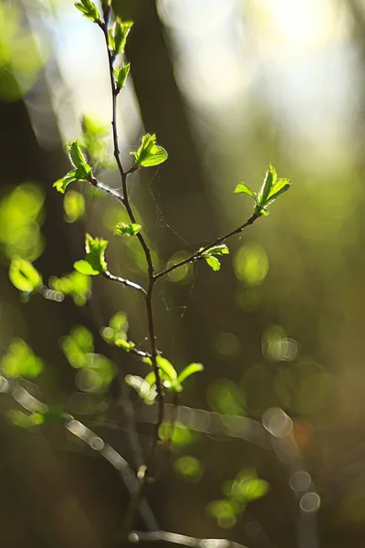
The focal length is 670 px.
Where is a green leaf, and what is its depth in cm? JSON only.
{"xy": [93, 257], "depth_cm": 25.0}
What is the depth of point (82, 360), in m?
0.353
